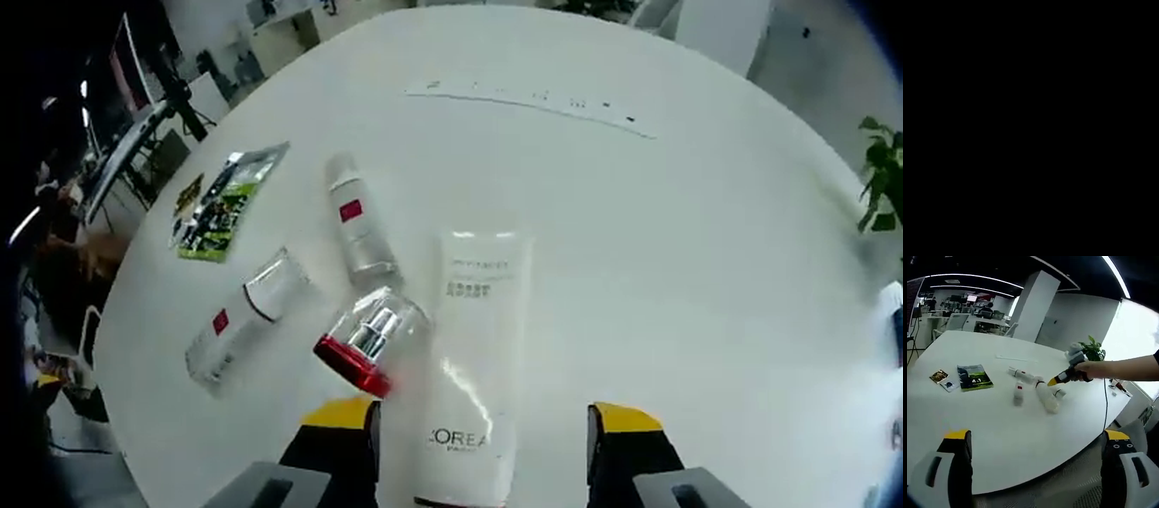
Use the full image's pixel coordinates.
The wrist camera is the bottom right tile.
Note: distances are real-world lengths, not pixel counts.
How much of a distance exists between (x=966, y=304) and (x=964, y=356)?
5.207m

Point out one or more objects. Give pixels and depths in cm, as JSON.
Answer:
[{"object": "potted plant", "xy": [1092, 350], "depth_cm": 94.6}, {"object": "white table", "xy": [972, 424], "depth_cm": 23.2}, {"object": "green booklet", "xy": [975, 376], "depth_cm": 38.0}]

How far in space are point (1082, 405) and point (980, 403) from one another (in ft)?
1.428

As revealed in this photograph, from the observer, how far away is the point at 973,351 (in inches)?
22.14

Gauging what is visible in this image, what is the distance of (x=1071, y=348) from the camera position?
38.2 centimetres

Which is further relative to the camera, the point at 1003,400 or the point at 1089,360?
the point at 1089,360

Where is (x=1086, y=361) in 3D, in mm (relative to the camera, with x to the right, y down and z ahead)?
(192, -73, 360)

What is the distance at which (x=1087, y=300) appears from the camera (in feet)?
7.497

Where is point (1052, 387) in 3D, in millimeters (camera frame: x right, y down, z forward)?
(85, 25, 491)

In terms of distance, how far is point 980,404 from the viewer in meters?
0.293

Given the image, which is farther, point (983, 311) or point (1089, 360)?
point (983, 311)

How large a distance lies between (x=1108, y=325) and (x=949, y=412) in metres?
3.015

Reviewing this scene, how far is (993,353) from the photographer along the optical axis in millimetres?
624

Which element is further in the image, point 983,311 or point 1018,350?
point 983,311

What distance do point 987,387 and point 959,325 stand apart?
1784mm

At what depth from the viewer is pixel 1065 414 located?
15.37 inches

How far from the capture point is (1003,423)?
0.888ft

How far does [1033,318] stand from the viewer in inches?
106.60
